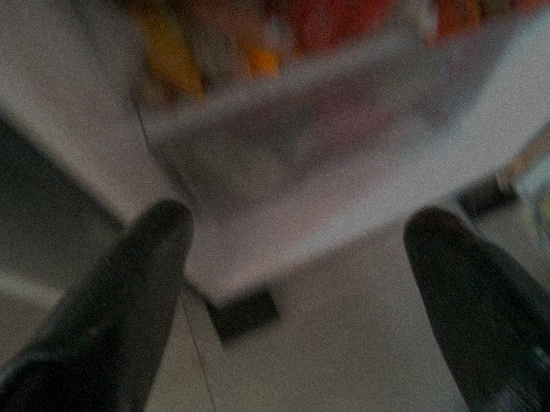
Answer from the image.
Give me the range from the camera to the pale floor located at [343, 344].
Approximately 62.5 cm.
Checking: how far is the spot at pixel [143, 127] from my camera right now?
Approximately 37.3 cm.
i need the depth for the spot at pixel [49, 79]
Approximately 20.9 cm.
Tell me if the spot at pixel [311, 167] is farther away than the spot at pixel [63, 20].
Yes.
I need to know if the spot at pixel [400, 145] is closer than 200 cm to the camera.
Yes.
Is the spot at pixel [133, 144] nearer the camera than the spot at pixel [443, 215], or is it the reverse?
The spot at pixel [443, 215].
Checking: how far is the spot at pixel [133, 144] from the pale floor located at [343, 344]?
Approximately 49.0 cm.
